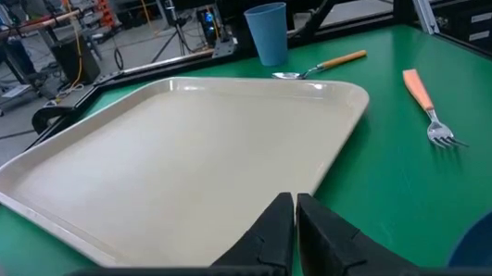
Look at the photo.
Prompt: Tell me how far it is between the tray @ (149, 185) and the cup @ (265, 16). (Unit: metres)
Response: 0.367 metres

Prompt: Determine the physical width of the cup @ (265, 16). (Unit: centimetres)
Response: 6.5 centimetres

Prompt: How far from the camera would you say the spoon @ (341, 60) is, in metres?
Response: 0.507 metres

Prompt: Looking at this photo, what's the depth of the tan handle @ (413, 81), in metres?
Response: 0.384 metres

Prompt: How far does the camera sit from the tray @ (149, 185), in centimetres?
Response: 33.9 centimetres

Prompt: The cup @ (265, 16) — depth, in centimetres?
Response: 53.5 centimetres

